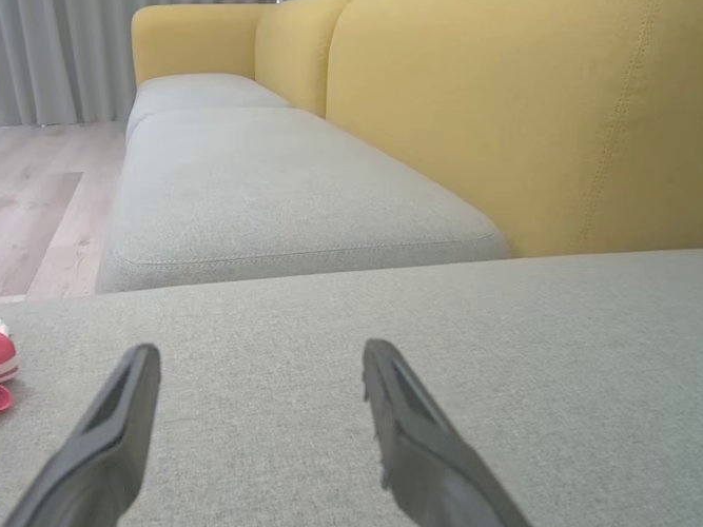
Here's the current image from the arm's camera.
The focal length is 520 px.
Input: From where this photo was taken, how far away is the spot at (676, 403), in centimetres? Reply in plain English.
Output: The range from the camera to the spot at (676, 403) is 33.6 centimetres.
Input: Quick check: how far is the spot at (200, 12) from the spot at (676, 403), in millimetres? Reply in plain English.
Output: The spot at (676, 403) lies at a distance from the spot at (200, 12) of about 2893 millimetres.
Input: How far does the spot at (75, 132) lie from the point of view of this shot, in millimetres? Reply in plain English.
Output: The depth of the spot at (75, 132) is 3099 millimetres.
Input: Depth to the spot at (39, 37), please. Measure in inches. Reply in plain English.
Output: The spot at (39, 37) sits 123.3 inches from the camera.
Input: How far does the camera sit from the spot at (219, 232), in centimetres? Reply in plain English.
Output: The spot at (219, 232) has a depth from the camera of 65.0 centimetres.
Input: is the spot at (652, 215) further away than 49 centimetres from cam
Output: Yes
